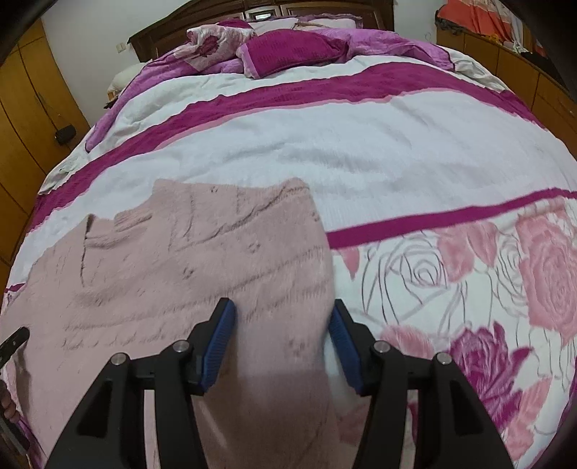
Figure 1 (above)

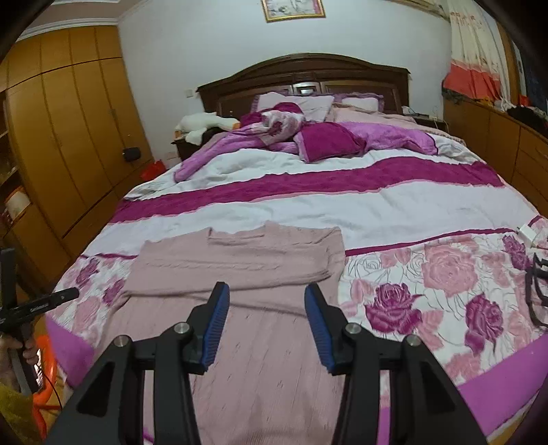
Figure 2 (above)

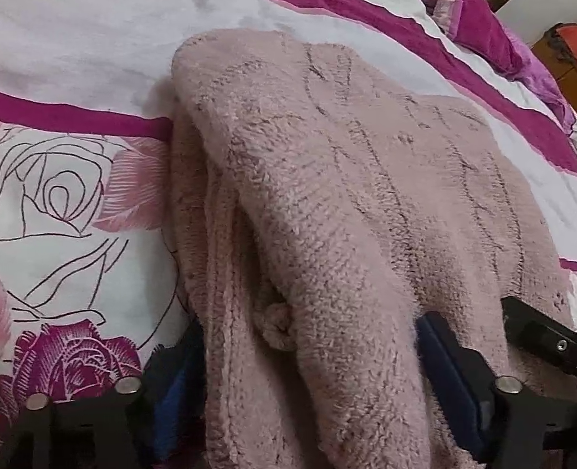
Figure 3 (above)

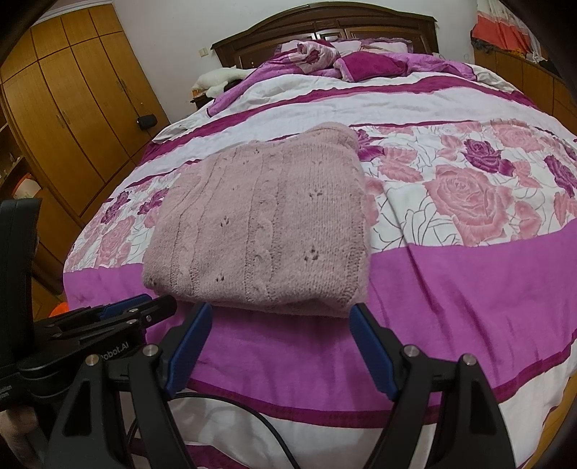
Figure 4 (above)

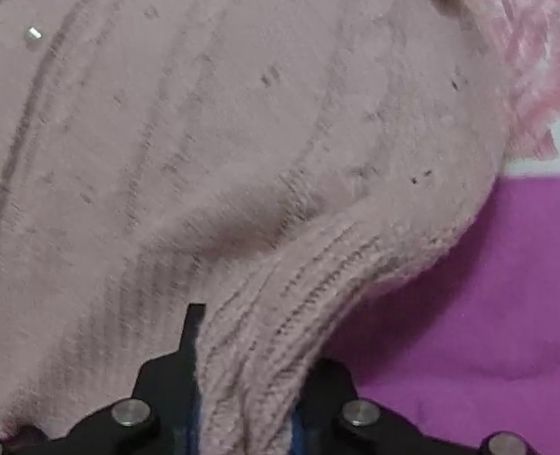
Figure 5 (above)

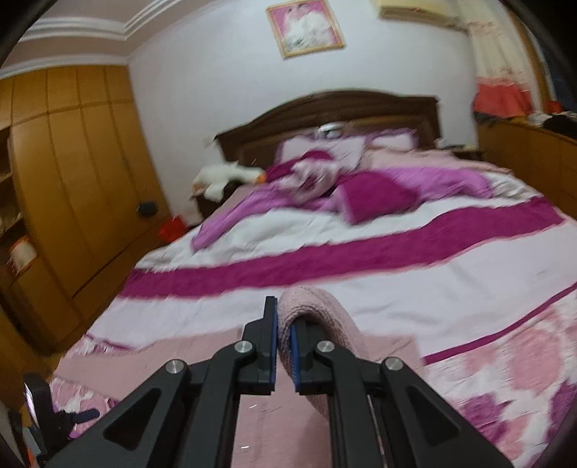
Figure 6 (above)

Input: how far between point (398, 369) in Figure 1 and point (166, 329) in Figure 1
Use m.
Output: 0.128
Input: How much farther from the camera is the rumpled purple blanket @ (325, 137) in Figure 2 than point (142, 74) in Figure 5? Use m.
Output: 0.522
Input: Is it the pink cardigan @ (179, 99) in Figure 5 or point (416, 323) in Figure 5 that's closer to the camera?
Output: point (416, 323) in Figure 5
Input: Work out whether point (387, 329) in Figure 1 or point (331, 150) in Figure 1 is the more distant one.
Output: point (331, 150) in Figure 1
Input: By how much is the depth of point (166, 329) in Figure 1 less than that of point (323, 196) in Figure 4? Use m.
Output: 0.032
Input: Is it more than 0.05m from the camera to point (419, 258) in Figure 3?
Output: yes
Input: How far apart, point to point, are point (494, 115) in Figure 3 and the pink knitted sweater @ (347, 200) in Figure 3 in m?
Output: 0.401
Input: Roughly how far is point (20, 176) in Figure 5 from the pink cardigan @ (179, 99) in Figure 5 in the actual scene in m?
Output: 0.079
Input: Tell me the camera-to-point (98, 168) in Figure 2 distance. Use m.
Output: 1.520
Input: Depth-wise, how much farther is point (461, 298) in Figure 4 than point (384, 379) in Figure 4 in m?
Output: 0.054
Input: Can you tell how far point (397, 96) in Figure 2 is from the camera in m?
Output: 1.341
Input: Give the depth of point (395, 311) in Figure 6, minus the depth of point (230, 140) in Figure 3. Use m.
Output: 0.225
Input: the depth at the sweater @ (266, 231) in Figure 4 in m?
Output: 0.163
